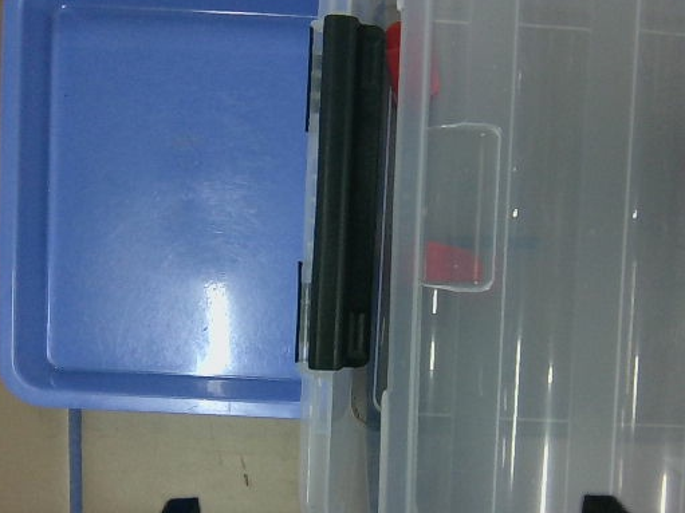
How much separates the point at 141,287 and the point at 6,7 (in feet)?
0.754

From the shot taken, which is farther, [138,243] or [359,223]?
[138,243]

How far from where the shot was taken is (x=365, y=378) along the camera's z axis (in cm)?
33.4

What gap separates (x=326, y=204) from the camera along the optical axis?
12.50 inches

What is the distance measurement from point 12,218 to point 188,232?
12.9 centimetres

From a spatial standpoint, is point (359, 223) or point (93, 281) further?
point (93, 281)

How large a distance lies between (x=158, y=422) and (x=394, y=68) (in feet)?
1.107

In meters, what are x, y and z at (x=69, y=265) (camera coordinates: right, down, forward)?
(-0.217, 0.008, 0.494)

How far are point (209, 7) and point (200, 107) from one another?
7.6 centimetres

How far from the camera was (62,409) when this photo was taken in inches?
19.57

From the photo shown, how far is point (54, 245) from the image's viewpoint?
1.621ft

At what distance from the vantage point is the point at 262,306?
49.3cm

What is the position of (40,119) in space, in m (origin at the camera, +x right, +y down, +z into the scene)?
(-0.234, -0.106, 0.487)

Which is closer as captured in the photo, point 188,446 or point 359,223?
point 359,223

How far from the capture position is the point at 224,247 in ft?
1.616

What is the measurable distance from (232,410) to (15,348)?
172 mm

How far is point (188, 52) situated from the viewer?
48.9 centimetres

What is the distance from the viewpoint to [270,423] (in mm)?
495

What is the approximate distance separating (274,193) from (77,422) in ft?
0.799

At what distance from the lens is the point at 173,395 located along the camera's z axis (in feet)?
1.562

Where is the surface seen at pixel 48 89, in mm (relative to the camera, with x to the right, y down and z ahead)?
(-229, -131, 490)
